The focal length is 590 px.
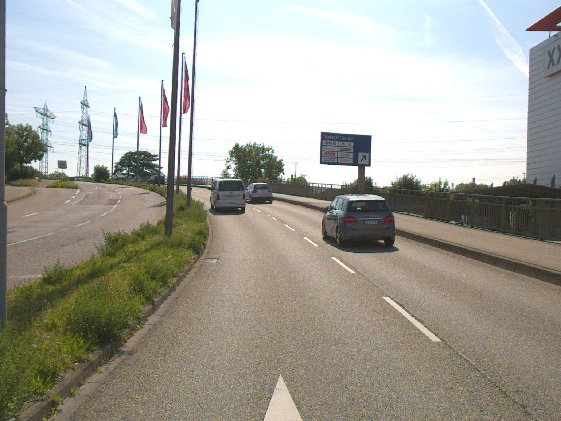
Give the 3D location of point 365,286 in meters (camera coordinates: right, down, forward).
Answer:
(1.54, 1.31, 10.69)

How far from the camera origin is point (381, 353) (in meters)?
6.13

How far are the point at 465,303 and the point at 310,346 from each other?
356 centimetres

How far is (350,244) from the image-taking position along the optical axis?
57.3 ft

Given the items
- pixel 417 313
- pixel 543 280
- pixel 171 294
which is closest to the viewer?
pixel 417 313

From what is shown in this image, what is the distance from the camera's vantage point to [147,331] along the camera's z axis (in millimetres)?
7091

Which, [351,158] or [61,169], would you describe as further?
[61,169]

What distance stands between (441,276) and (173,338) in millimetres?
6919

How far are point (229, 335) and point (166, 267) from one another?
3761mm

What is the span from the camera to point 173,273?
1033cm

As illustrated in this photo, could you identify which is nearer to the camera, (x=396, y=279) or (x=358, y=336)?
(x=358, y=336)

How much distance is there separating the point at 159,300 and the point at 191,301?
55cm

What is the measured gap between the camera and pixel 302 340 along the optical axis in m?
6.58

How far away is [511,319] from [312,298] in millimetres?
2998

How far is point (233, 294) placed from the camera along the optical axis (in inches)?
384

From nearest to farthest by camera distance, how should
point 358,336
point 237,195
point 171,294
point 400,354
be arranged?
1. point 400,354
2. point 358,336
3. point 171,294
4. point 237,195

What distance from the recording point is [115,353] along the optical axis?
19.6 feet

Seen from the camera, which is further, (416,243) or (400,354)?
(416,243)

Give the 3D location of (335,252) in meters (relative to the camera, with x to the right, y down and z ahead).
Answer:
(1.56, 1.13, 16.61)

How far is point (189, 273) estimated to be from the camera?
39.8 ft

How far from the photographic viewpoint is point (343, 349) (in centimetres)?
617

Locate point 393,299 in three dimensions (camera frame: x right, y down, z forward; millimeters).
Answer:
(1802, 1347, 9351)

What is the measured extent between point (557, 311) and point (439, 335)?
2.54 meters
